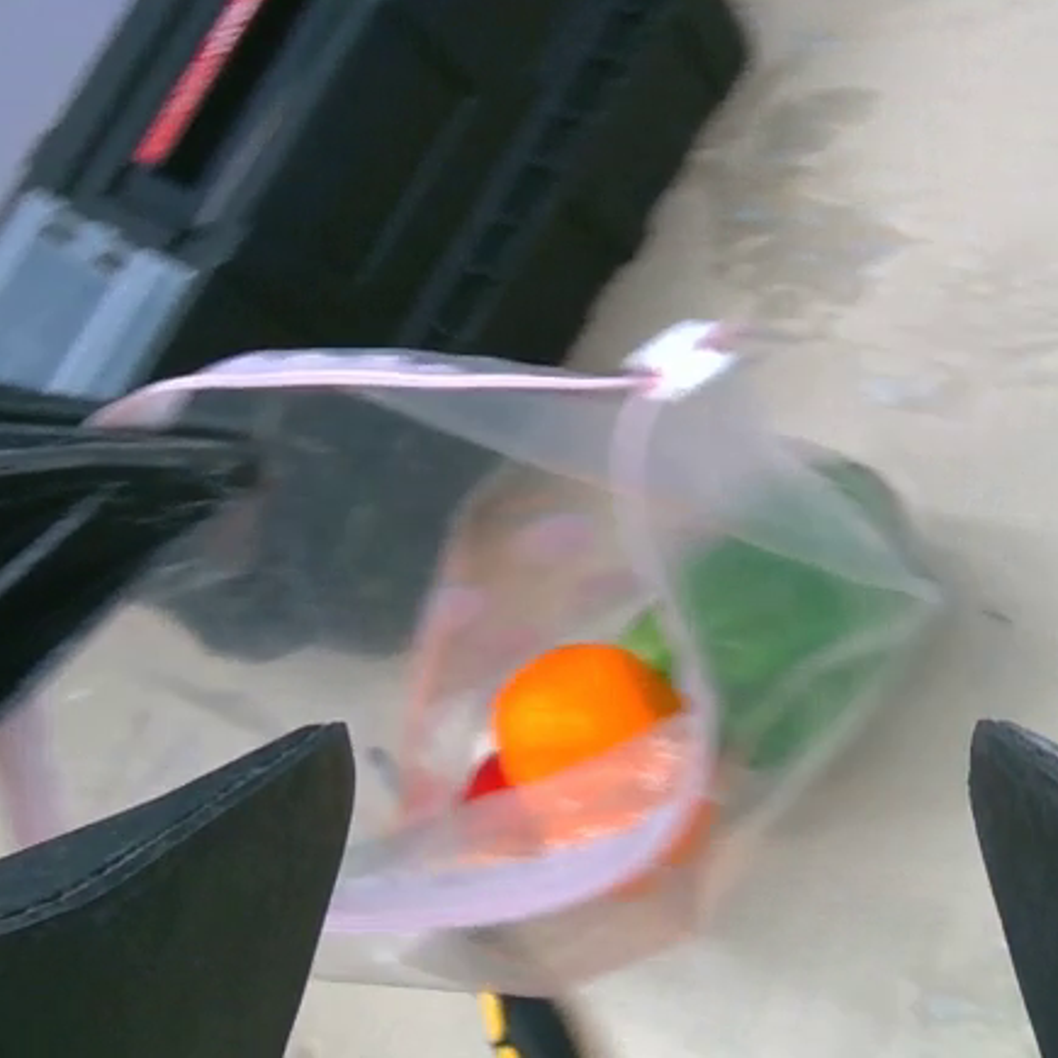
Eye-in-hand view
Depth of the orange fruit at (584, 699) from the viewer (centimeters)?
Roughly 33.2 centimeters
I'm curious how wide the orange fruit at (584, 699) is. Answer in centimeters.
Roughly 3.7 centimeters
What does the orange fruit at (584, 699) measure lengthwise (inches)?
Roughly 2.2 inches
